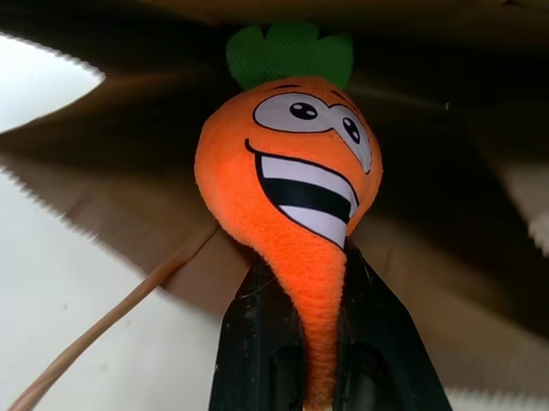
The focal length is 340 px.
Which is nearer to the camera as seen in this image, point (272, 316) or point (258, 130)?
point (272, 316)

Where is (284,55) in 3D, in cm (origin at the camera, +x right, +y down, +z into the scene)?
(0.5, -5.7, 12.8)

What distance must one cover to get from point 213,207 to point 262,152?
0.020 m

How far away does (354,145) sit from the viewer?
0.293 ft

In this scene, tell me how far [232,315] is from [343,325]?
0.068 feet

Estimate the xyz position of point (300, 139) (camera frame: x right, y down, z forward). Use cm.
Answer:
(0.8, -1.6, 8.3)

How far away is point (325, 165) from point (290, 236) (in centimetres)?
2.1

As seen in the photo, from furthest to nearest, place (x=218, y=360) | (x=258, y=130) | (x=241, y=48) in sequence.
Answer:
1. (x=241, y=48)
2. (x=258, y=130)
3. (x=218, y=360)

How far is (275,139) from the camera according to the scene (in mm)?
83

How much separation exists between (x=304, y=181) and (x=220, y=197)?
0.073 ft

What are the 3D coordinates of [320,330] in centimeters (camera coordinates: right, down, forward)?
(0.9, 2.4, 6.3)

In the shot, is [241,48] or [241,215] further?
[241,48]

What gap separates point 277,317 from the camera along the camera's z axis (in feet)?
0.202

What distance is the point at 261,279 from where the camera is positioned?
6.9 cm

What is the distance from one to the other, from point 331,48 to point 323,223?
0.286ft

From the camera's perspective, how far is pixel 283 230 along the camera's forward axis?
0.069 meters

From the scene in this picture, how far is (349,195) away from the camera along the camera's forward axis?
0.269ft

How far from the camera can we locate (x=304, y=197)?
0.073 meters

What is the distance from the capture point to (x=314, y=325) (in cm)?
6.3

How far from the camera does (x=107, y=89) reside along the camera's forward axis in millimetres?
109

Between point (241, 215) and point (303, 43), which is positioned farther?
point (303, 43)

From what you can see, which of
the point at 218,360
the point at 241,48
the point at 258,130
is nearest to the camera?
the point at 218,360
